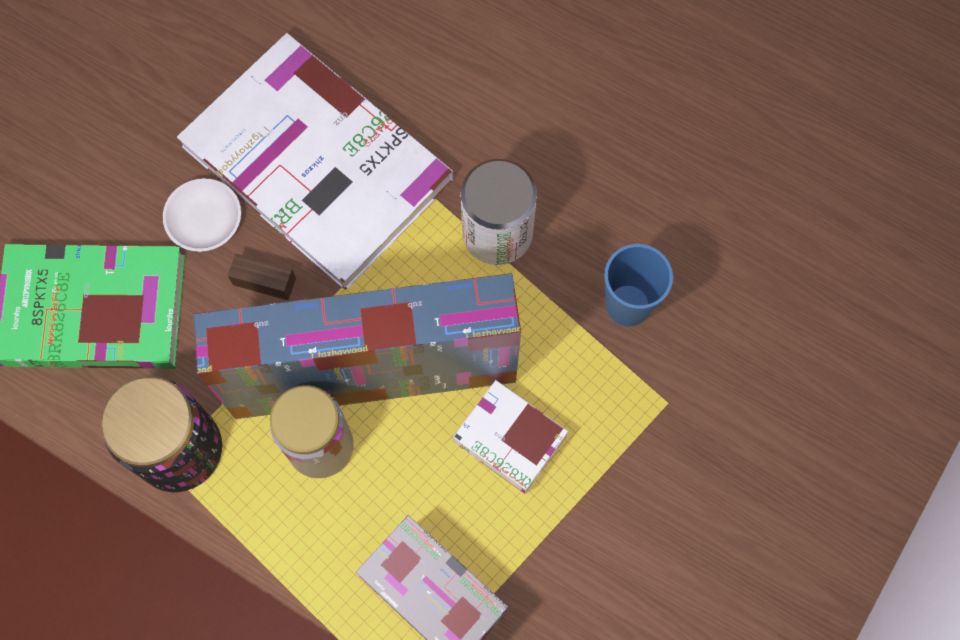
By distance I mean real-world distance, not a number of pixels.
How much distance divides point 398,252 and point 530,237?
0.459ft

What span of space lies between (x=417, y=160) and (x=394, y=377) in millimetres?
257

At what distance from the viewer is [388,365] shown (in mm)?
1171

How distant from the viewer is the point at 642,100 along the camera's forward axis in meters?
1.393

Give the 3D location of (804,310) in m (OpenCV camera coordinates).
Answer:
(0.335, -0.010, 1.323)

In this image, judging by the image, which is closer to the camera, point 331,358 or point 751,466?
point 331,358

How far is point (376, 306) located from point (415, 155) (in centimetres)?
26.8

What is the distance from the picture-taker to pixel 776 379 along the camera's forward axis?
130.1 cm

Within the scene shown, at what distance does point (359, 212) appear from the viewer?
132.6 centimetres

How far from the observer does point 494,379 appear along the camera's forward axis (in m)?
1.273

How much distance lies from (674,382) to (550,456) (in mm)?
154

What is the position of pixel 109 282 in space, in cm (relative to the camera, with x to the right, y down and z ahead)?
(-37.7, -3.8, 130.5)

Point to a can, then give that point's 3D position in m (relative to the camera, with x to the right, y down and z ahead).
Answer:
[498, 211], at (0.018, -0.104, 1.234)

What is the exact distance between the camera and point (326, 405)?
1.160 meters

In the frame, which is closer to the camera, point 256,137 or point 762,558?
point 762,558

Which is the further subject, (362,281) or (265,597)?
(265,597)

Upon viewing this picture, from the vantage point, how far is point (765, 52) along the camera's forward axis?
55.52 inches

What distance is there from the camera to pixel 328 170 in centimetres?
134.0
